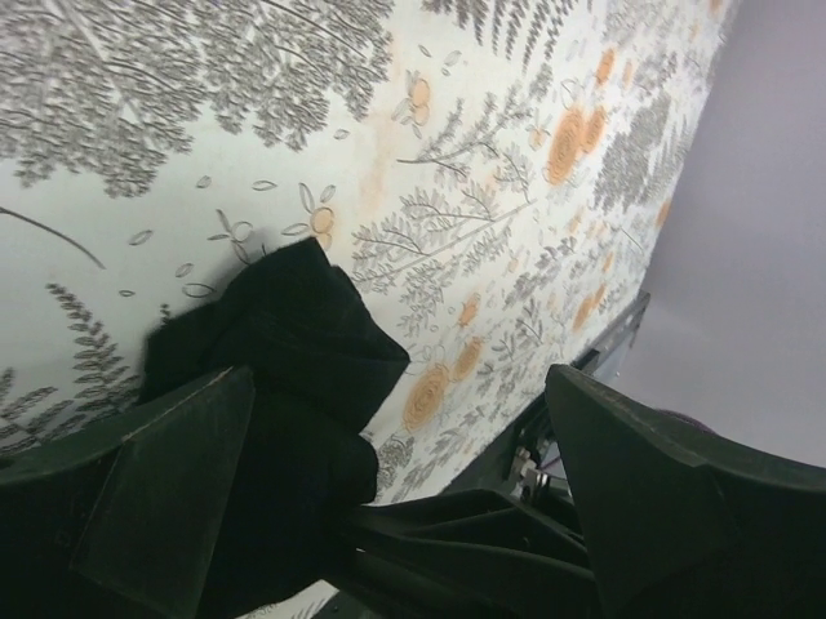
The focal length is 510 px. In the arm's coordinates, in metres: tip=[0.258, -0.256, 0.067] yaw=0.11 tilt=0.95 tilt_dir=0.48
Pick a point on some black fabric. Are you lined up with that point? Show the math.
Black fabric: pixel (291, 319)
Spot straight below the gripper: (318, 335)
Error right in the picture ≈ -0.008 m
Error up in the picture ≈ 0.010 m
Picture right, in the arm's axes = (cos(yaw), sin(yaw)) = (cos(0.11), sin(0.11)) = (0.994, 0.110)
Picture up, in the arm's axes = (-sin(yaw), cos(yaw)) = (-0.110, 0.994)
Move = error right × picture right + error up × picture up = -0.008 × (0.994, 0.110) + 0.010 × (-0.110, 0.994) = (-0.009, 0.009) m
Goal = tip + move = (0.258, -0.256) + (-0.009, 0.009) = (0.249, -0.247) m
Length of the move = √((-0.009)² + 0.009²) = 0.013 m
Lined up (within 0.02 m)? 0.013 < 0.02, so yes
